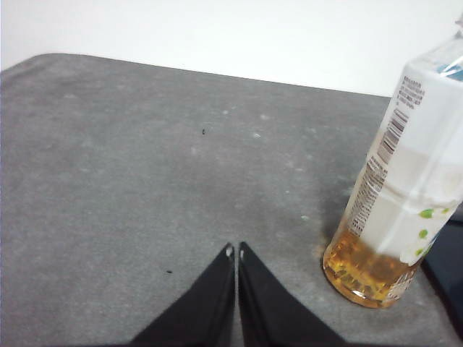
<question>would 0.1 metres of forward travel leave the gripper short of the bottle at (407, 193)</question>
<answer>Nope</answer>
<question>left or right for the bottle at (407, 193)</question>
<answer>Right</answer>
